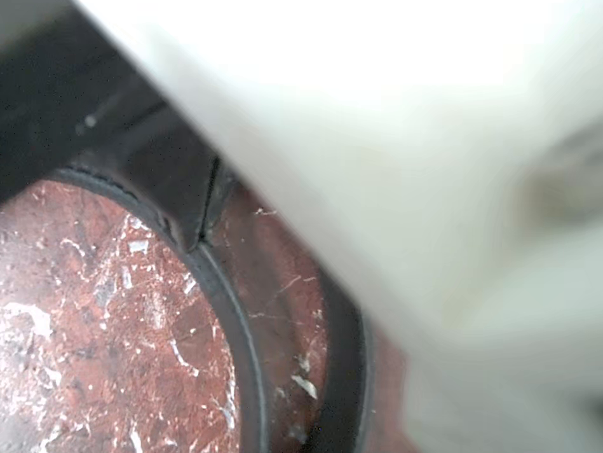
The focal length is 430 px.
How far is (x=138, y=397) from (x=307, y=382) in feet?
0.22

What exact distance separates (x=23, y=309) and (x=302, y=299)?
10.5cm

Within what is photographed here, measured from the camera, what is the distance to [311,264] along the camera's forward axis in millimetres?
176

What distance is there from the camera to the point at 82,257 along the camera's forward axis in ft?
0.48

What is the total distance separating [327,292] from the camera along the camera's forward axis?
17.6 cm

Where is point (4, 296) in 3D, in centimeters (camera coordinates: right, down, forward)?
(-10.5, 2.3, 13.5)

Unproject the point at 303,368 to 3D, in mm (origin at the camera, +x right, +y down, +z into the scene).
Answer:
(0, 53, 169)

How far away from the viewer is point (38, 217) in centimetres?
14.2

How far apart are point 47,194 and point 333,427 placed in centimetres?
13.5

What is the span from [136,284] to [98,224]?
0.99 inches

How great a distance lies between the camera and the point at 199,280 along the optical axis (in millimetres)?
152

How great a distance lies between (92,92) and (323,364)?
0.15 m

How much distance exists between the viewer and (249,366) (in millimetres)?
149

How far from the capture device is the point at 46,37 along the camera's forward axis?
1.52 inches

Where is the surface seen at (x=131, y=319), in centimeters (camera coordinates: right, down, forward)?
(-6.4, 3.2, 14.9)

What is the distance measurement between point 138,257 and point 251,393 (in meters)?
0.06

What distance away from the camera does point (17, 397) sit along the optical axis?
132mm

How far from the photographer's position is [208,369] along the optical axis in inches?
6.15
